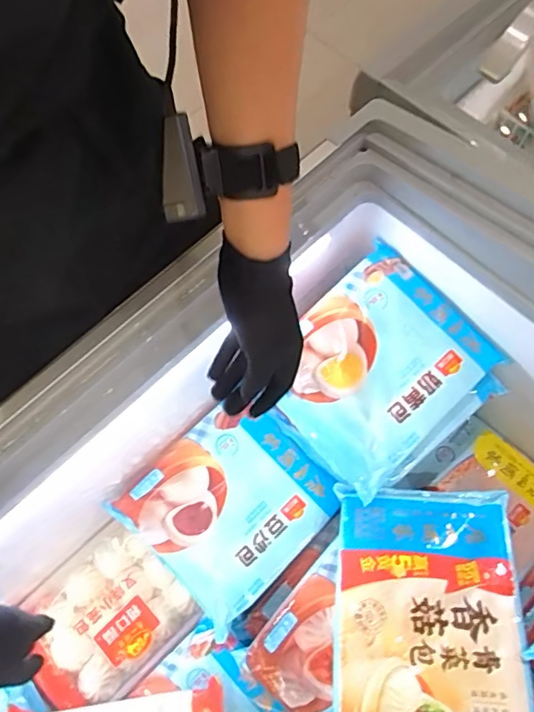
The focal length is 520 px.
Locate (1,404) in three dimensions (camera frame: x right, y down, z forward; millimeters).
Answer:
(-227, 42, 447)

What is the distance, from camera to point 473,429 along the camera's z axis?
72.8 cm

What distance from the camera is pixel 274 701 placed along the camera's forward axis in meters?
0.568

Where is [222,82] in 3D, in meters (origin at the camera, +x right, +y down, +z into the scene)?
(-0.029, -0.179, 0.342)

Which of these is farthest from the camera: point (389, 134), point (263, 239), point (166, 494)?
point (166, 494)

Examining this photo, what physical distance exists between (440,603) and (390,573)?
0.189 ft

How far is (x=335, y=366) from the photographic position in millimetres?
599

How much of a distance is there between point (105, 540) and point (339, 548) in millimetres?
311

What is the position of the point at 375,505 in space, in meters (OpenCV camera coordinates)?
(0.120, 0.165, 0.577)

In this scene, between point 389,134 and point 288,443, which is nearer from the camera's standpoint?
point 389,134

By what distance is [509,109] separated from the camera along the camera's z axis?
842mm

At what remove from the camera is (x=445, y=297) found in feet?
2.009

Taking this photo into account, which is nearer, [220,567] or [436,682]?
[436,682]

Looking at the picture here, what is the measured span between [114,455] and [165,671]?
25.0 cm

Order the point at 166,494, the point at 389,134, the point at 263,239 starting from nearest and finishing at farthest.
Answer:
the point at 263,239
the point at 389,134
the point at 166,494

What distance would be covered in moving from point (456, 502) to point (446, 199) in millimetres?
327

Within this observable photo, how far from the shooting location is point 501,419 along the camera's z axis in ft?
2.313

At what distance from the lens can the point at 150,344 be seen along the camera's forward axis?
0.507 m

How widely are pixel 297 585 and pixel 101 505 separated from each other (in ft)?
0.812

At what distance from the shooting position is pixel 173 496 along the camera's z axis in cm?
61.8

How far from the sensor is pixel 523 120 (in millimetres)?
817

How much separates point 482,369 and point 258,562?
13.34 inches

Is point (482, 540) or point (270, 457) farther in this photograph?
point (270, 457)
